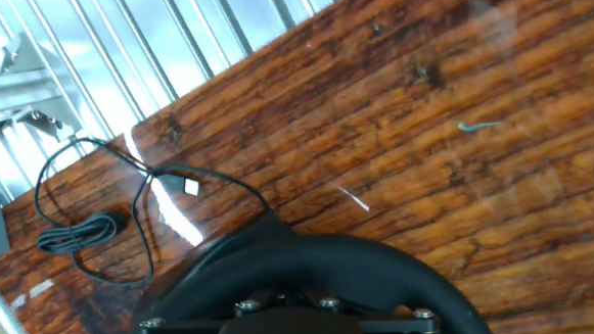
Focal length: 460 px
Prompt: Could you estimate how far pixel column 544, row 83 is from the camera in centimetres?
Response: 30.7 centimetres

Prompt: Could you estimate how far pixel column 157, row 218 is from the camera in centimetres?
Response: 43.6 centimetres

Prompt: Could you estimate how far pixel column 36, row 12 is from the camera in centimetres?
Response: 40.8 centimetres

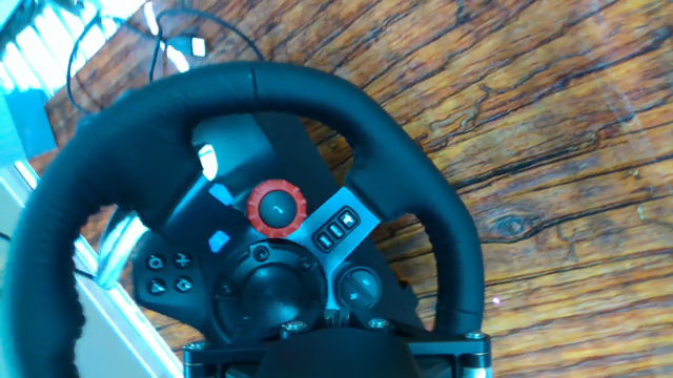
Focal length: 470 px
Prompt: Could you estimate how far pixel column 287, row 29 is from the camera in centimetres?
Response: 38.6 centimetres

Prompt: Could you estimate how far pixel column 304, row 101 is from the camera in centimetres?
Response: 27.1 centimetres

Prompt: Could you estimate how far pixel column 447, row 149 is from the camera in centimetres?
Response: 37.8 centimetres

